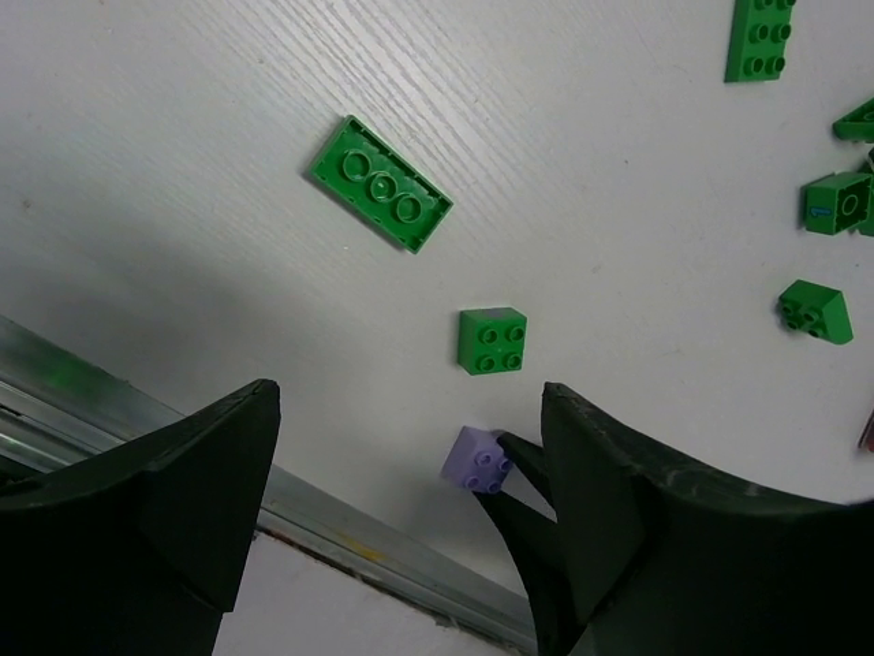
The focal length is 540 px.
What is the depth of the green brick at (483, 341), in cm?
29.5
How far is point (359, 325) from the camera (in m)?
0.280
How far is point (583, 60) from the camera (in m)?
0.272
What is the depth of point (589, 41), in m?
0.269
